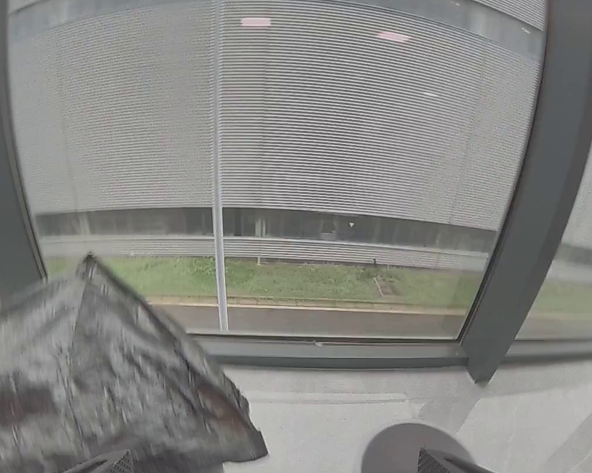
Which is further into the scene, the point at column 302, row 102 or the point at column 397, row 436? point at column 302, row 102
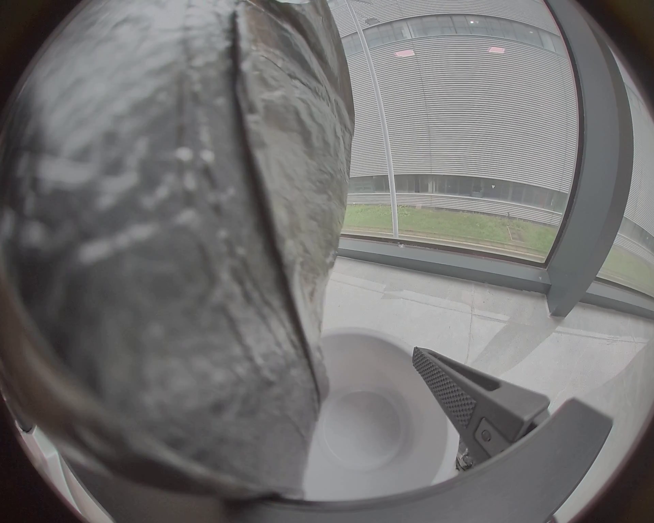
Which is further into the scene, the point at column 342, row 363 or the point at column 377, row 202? point at column 377, row 202
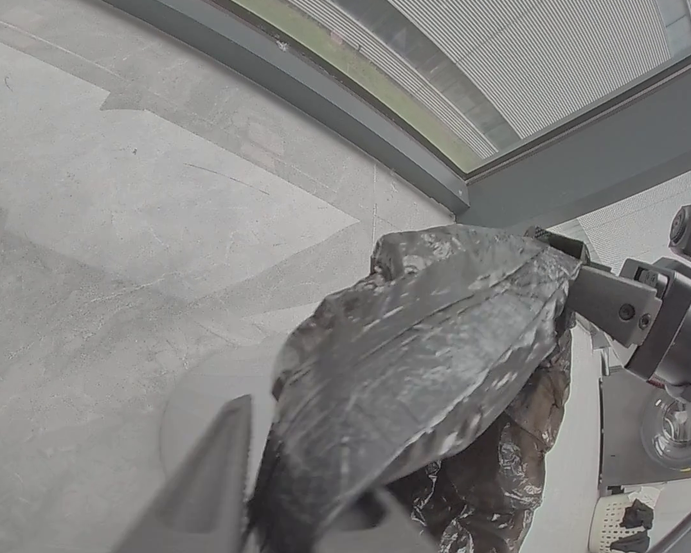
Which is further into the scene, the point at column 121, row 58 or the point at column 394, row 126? point at column 394, row 126
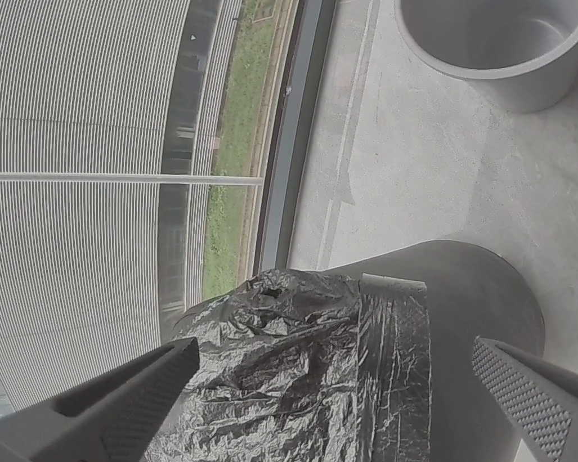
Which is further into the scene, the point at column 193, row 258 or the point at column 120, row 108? point at column 193, row 258
